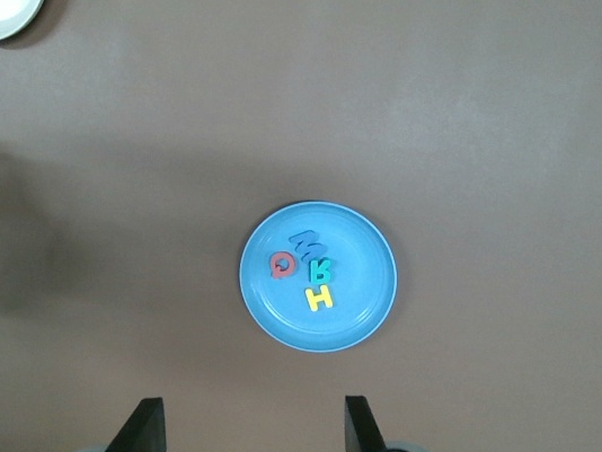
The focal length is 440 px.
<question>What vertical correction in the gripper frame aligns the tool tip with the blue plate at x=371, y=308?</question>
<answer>6 cm down.</answer>
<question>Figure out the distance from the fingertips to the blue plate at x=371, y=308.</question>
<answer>Roughly 41 cm.</answer>
